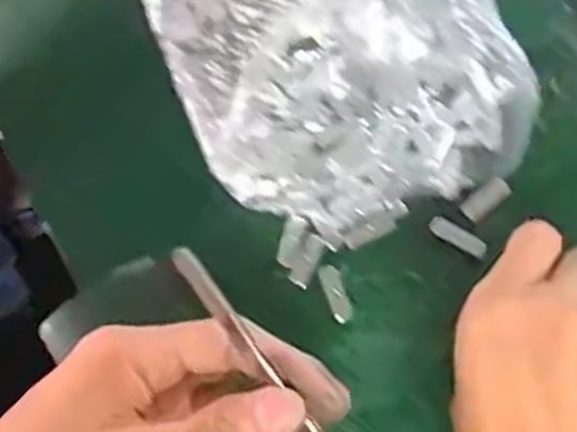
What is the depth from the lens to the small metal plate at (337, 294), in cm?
37.5
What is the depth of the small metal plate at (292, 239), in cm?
37.7
